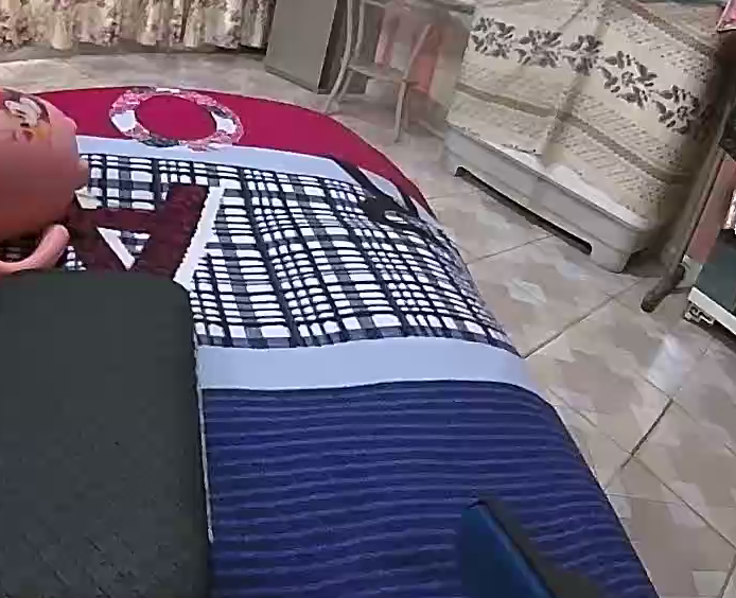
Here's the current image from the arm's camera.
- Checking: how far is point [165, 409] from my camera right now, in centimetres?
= 20.0
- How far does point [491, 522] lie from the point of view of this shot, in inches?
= 4.3
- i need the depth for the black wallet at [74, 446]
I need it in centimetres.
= 17.7
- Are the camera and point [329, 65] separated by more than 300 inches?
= no
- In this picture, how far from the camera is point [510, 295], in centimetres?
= 155.2
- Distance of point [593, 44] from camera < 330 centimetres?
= yes
